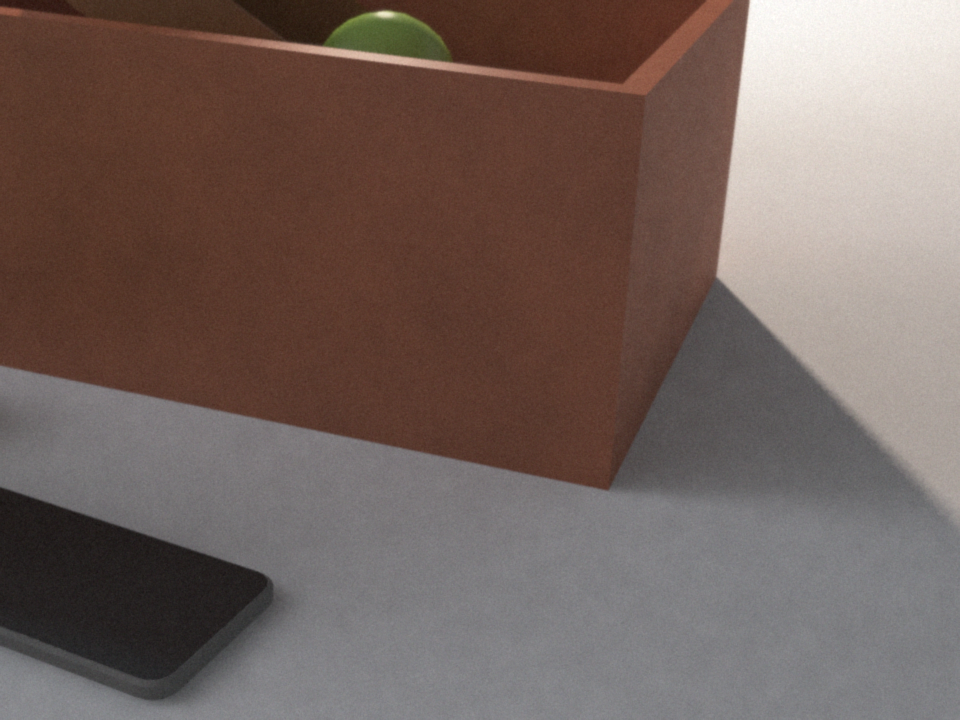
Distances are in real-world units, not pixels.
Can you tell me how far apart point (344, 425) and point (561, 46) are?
27.6 centimetres

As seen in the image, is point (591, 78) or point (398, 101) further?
point (591, 78)

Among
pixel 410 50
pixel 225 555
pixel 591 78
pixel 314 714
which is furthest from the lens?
pixel 591 78

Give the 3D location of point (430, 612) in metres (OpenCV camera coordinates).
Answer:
(-0.018, 0.092, 0.511)

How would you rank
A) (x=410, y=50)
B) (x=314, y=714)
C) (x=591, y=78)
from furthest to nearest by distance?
(x=591, y=78)
(x=410, y=50)
(x=314, y=714)

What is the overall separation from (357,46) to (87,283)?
0.166m

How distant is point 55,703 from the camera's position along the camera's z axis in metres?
0.457

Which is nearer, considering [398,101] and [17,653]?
[17,653]

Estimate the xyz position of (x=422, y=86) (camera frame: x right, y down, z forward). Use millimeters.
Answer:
(-22, -106, 547)

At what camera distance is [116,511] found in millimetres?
563

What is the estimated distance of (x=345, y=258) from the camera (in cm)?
58.9

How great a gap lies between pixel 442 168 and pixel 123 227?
156 mm

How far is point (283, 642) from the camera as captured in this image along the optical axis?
1.612ft

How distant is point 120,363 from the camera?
650 mm

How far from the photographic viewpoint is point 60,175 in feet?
2.030

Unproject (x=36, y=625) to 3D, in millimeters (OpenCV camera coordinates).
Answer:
(-152, 91, 481)

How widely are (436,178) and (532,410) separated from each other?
105mm

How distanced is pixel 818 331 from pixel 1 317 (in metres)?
0.416

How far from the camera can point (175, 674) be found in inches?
18.16

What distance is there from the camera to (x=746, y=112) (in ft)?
3.738

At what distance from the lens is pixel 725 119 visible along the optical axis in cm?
73.6

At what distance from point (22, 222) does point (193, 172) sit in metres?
0.096

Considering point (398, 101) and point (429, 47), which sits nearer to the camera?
point (398, 101)
